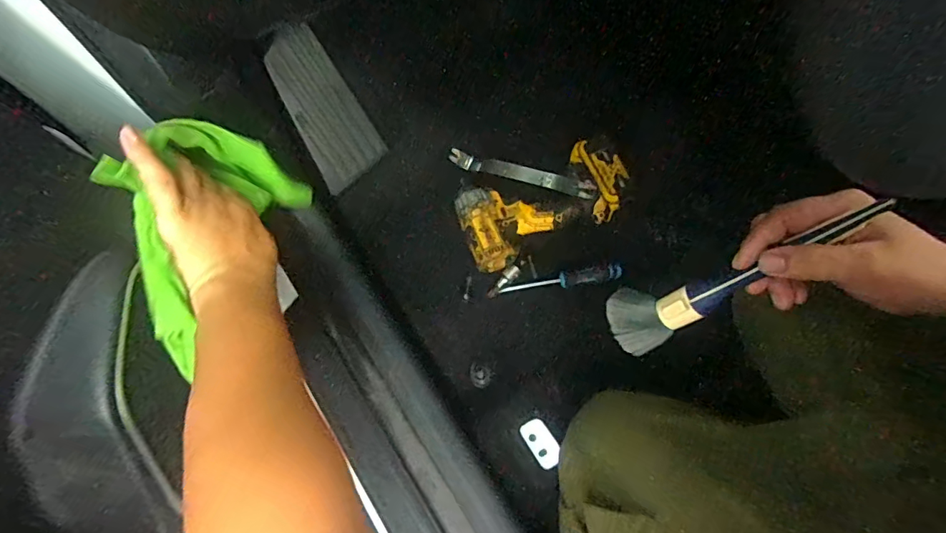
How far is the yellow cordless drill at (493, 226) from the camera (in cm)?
71.3
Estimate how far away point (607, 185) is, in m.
0.674
